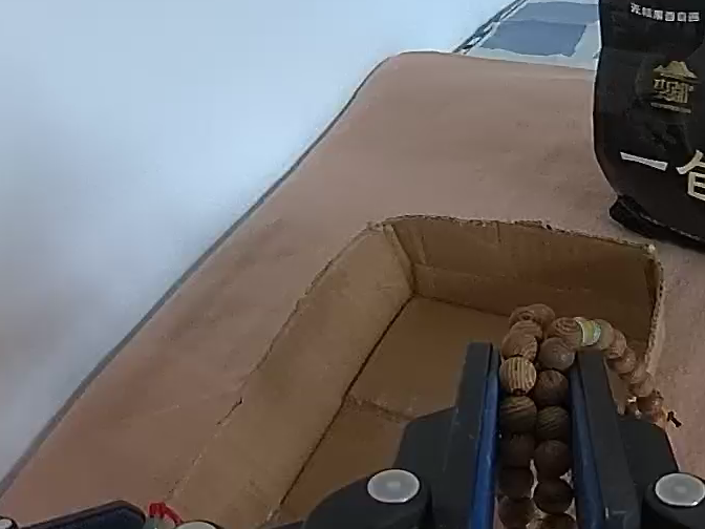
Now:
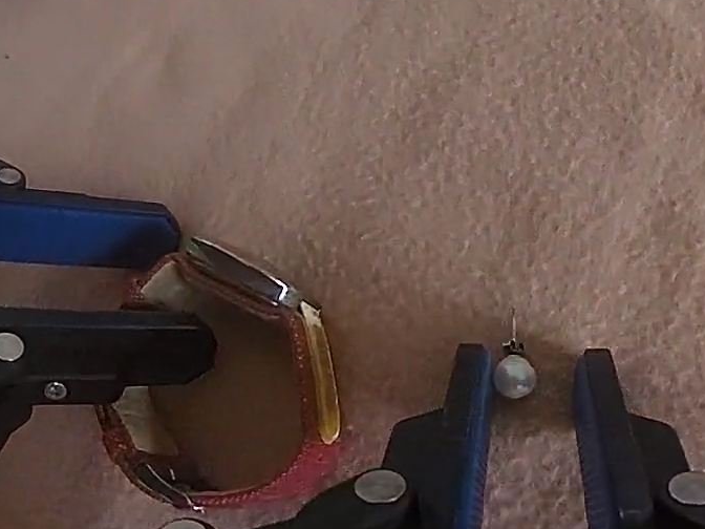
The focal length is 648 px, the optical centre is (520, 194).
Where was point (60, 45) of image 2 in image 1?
out of view
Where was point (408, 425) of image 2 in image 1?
on the gripper
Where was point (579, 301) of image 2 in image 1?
out of view
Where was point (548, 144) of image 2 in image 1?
out of view
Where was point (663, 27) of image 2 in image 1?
out of view
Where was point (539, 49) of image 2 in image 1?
out of view
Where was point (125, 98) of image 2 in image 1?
out of view
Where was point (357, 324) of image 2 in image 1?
out of view
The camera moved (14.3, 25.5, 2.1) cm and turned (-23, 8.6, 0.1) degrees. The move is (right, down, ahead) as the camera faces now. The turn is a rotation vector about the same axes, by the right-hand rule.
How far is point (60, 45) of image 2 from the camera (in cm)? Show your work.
In image 1: out of view, so can't triangulate
Estimated depth ~ 19.3 cm
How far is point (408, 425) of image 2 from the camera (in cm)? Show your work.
In image 1: it moves with the camera, so can't triangulate
Estimated depth ~ 9.6 cm
